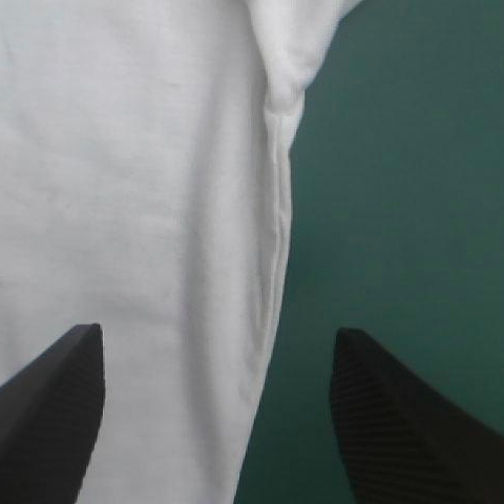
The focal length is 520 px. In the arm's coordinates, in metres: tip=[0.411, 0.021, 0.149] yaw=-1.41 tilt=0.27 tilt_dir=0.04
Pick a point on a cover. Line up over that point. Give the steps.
Cover: at (230, 231)
Going straight down, the gripper lands at: (210, 297)
Gap right in the picture ≈ 0.007 m
Gap up in the picture ≈ 0.024 m
Picture right, in the arm's axes = (cos(yaw), sin(yaw)) = (cos(-1.41), sin(-1.41)) = (0.160, -0.987)
Picture up, in the arm's axes = (-sin(yaw), cos(yaw)) = (0.987, 0.160)
Move = gap right * picture right + gap up * picture up = 0.007 * (0.160, -0.987) + 0.024 * (0.987, 0.160) = (0.025, -0.003) m
New position = tip + move = (0.411, 0.021) + (0.025, -0.003) = (0.436, 0.018) m
Length of the move = sqrt(0.025^2 + (-0.003)^2) = 0.025 m
Already lined up (within 0.02 m)? 0.025 >= 0.02, so no
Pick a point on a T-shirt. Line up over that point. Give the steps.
T-shirt: at (67, 159)
Going straight down, the gripper lands at: (210, 297)
Gap right in the picture ≈ -0.052 m
Gap up in the picture ≈ 0.049 m
Picture right, in the arm's axes = (cos(yaw), sin(yaw)) = (cos(-1.41), sin(-1.41)) = (0.160, -0.987)
Picture up, in the arm's axes = (-sin(yaw), cos(yaw)) = (0.987, 0.160)
Move = gap right * picture right + gap up * picture up = -0.052 * (0.160, -0.987) + 0.049 * (0.987, 0.160) = (0.040, 0.059) m
New position = tip + move = (0.411, 0.021) + (0.040, 0.059) = (0.451, 0.080) m
Length of the move = sqrt(0.040^2 + 0.059^2) = 0.071 m
Already lined up (within 0.02 m)? 0.071 >= 0.02, so no
